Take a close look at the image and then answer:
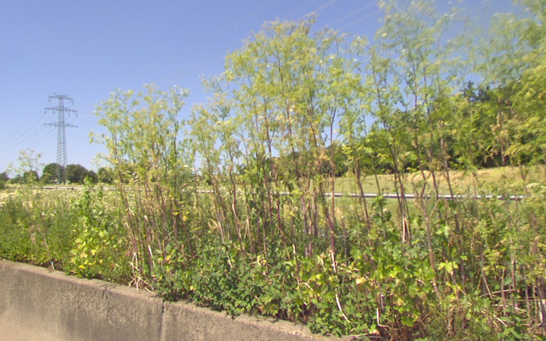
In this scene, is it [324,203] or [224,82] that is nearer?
[324,203]

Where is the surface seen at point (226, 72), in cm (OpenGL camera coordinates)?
(-36, 71, -360)

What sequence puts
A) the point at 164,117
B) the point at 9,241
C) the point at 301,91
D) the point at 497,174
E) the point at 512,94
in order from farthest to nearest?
the point at 9,241
the point at 164,117
the point at 301,91
the point at 512,94
the point at 497,174

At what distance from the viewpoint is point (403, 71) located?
2326 millimetres

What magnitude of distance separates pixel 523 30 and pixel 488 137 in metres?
0.63

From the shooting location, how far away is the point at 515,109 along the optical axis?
2522 mm

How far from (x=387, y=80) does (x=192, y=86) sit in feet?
4.59

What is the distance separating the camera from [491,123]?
8.65ft

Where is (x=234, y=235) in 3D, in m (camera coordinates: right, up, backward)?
(-0.31, -0.51, -3.82)

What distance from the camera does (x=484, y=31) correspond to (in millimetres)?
2481

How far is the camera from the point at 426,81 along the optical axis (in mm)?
2304

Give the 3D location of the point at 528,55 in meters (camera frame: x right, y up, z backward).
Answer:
(1.24, 0.55, -2.45)

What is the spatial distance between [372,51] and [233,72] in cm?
125

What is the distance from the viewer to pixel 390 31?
2317 millimetres

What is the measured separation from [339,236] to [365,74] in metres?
1.35

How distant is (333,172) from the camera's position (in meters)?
2.55

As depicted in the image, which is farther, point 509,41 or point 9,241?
point 9,241

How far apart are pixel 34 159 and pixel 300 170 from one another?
2510mm

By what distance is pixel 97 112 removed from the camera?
3.60 meters

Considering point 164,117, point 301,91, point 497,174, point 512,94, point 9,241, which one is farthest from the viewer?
point 9,241

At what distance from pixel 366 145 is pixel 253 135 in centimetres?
67

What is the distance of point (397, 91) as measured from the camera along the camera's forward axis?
230 centimetres

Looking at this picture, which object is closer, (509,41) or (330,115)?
(509,41)
